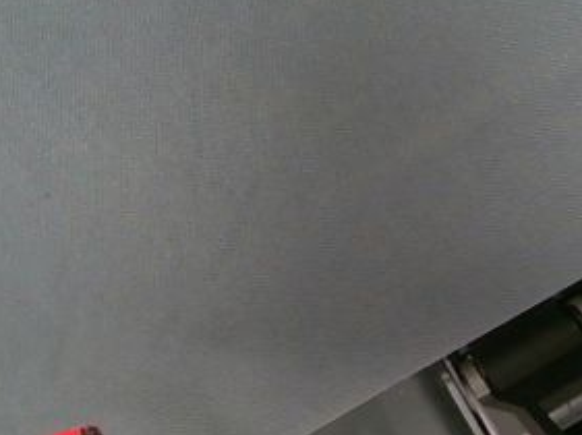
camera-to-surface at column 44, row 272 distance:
217mm
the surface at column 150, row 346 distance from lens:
225mm
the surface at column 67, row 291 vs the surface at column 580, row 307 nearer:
The surface at column 67, row 291
